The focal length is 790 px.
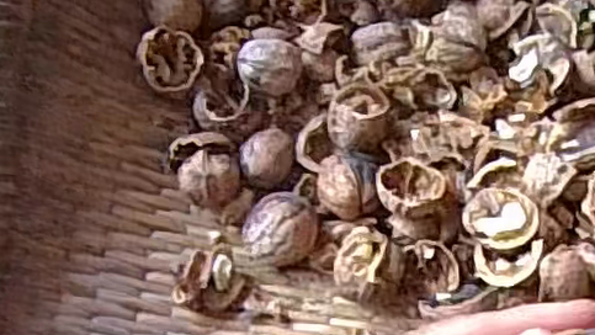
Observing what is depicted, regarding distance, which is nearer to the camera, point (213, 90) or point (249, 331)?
point (249, 331)

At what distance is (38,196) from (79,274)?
0.137 ft

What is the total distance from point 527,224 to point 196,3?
0.651ft

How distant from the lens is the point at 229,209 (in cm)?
38.4

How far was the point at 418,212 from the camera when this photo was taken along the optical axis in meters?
0.354

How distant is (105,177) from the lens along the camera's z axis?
15.33 inches

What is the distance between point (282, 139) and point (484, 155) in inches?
3.80

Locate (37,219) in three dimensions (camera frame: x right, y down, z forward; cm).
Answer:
(-12.3, 2.5, 37.0)

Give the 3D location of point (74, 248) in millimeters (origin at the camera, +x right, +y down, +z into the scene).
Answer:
(-108, 39, 377)

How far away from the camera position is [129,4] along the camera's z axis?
0.418 m

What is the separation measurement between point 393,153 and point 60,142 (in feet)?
0.530

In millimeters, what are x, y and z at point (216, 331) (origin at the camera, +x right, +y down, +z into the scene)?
(-39, 78, 371)

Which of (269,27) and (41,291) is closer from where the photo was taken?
(41,291)

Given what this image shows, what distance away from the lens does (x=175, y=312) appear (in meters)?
0.375

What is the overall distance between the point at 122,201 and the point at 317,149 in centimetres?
10.0

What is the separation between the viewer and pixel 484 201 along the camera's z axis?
1.147 feet

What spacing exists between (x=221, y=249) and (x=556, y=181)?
154 millimetres

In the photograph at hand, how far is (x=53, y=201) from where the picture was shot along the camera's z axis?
37.6 centimetres

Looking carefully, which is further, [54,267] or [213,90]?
[213,90]

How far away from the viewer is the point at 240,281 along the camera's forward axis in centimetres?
37.2

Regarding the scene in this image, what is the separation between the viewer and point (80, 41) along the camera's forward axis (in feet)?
1.288
